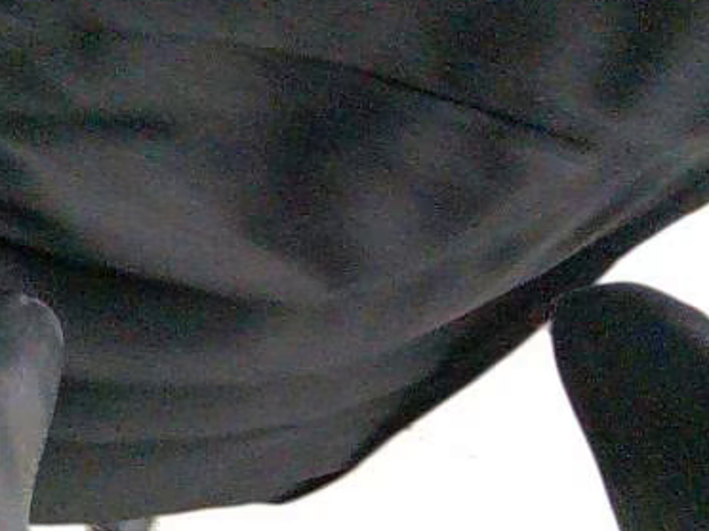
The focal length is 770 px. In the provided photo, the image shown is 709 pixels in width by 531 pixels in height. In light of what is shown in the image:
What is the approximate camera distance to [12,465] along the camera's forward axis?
0.08 m

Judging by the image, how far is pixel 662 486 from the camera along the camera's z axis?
82 mm

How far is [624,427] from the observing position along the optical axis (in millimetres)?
89

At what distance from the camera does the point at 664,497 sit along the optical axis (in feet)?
0.27

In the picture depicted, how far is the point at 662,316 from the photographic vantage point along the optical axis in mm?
87

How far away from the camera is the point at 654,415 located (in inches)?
3.32

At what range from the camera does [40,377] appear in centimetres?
8.8

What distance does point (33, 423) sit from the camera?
85mm
